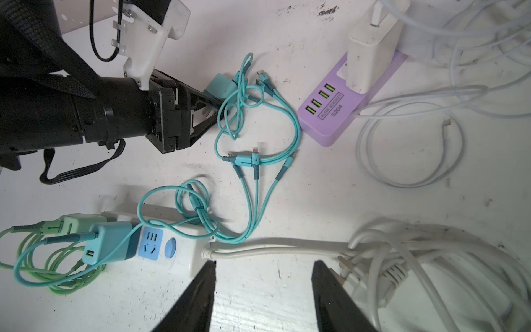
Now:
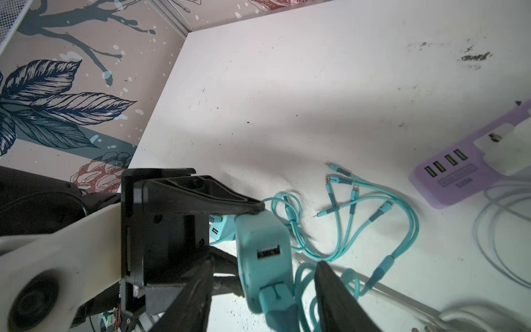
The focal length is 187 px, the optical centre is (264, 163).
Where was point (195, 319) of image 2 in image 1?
on the gripper
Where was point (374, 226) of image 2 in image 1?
[281, 183]
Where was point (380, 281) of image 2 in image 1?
[295, 237]
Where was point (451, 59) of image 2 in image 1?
[312, 16]
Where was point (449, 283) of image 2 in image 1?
[349, 211]
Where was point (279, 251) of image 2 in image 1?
moved
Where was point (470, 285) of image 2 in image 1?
[364, 206]
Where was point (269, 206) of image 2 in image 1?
[175, 203]
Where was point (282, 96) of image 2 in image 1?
hidden
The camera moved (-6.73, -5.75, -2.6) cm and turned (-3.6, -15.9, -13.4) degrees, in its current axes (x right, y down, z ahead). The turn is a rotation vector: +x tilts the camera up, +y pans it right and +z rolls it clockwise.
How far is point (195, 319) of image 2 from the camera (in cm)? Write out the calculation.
Same point in image 1: it moves with the camera, so can't triangulate
Depth by eye ≈ 7.3 cm
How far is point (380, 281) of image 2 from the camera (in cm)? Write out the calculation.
Same point in image 1: (295, 237)
Lens distortion: small, but non-square pixels can throw off triangulation
Depth by eye ≈ 22.7 cm
